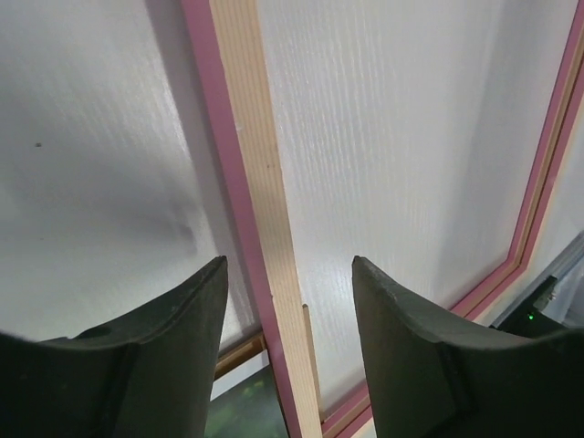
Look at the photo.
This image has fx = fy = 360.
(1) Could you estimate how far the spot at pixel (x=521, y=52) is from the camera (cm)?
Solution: ~23.0 centimeters
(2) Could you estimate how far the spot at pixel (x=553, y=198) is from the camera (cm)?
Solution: ~39.3 centimeters
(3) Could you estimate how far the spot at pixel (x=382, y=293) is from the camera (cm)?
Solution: ~10.1 centimeters
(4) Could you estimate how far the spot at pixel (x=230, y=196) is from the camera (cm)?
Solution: ~14.6 centimeters
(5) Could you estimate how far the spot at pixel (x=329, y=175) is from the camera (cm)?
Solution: ~17.4 centimeters
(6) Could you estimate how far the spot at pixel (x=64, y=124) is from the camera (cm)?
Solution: ~10.2 centimeters
